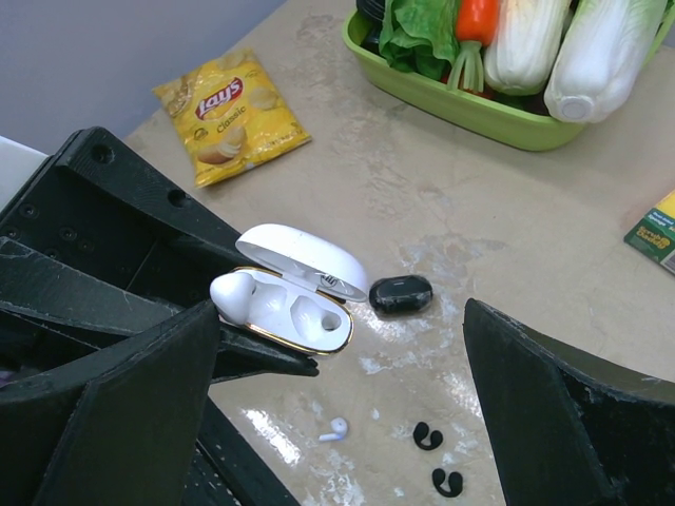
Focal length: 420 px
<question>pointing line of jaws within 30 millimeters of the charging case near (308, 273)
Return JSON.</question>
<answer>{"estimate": true}</answer>
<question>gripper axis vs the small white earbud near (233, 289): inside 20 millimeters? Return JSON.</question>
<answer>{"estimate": false}</answer>
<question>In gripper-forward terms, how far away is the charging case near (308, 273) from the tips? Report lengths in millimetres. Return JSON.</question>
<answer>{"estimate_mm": 12}</answer>
